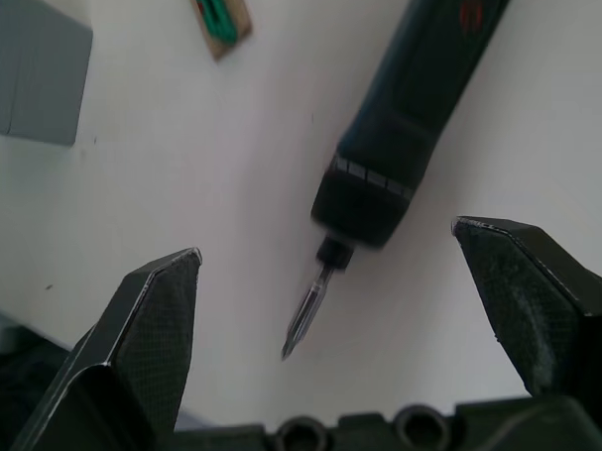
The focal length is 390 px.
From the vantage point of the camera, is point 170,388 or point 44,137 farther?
point 44,137

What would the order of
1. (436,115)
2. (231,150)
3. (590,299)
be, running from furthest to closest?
(231,150), (436,115), (590,299)

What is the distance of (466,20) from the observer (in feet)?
0.459

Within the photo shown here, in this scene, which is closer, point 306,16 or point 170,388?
point 170,388

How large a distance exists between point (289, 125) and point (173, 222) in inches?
3.35

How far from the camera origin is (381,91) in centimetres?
15.1

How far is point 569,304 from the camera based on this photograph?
6.3cm

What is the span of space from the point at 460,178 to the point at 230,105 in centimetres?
12.1

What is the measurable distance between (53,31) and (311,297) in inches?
8.00

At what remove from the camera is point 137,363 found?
2.61 inches

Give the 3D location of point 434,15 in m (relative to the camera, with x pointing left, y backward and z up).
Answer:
(-0.050, -0.142, 0.079)

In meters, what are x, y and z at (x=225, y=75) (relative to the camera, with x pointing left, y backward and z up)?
(0.040, -0.204, 0.080)

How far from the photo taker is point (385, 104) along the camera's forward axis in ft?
0.490

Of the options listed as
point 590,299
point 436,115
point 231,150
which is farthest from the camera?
point 231,150

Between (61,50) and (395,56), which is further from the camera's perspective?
(61,50)

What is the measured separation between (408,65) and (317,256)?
8.7cm

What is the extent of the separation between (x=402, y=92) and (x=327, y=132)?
0.164ft

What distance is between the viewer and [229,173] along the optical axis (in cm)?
20.6

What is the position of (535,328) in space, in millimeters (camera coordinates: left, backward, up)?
(-44, -71, -19)

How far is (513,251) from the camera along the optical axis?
77 millimetres

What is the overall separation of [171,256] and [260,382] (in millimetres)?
126

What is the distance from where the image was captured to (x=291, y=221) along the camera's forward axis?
196 mm

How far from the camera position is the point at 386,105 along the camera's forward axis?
0.489ft
